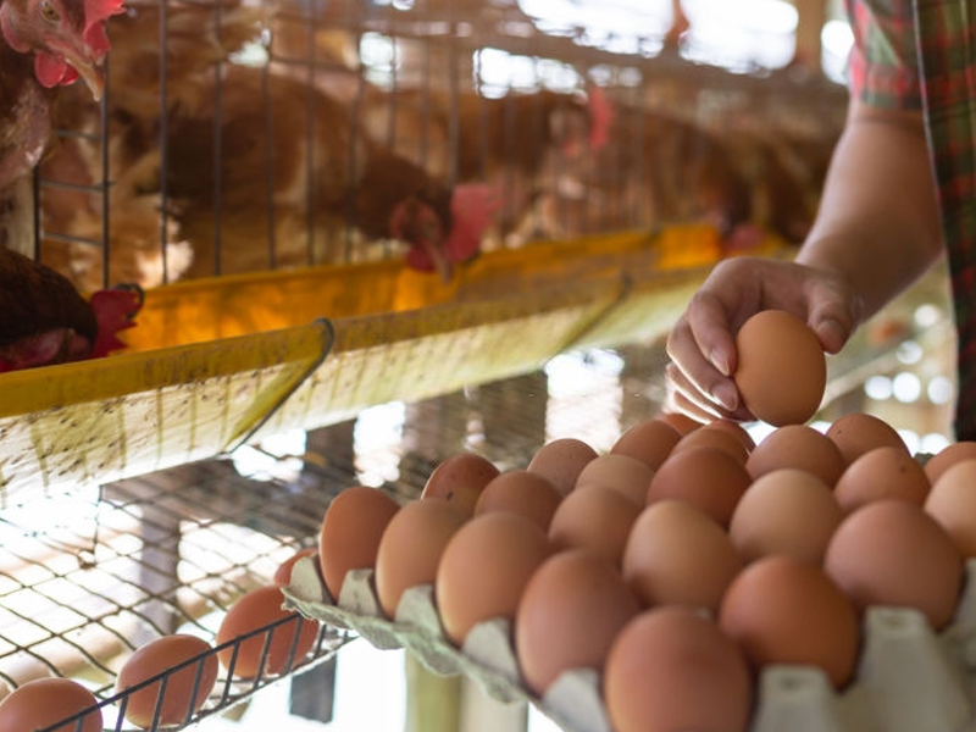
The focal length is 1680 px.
How about the brown egg at [792, 617], does it exceed 100 millimeters across?
No
